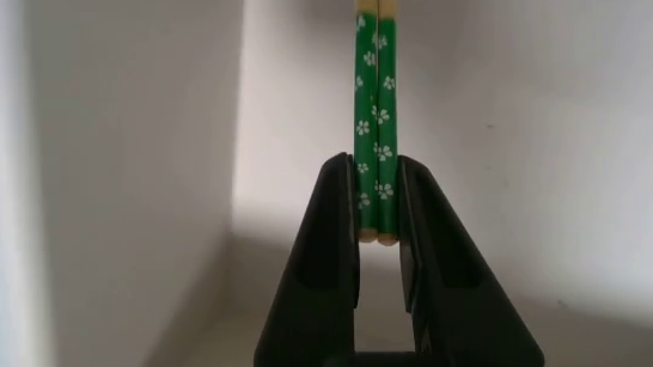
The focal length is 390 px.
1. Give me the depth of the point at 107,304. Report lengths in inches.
~6.4 inches.
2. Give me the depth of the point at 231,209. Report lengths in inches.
~10.1 inches.
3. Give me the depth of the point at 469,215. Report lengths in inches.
~9.1 inches.
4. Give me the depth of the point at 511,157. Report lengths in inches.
~8.5 inches.
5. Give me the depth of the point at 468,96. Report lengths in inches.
~8.3 inches.
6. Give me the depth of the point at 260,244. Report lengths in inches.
~10.4 inches.
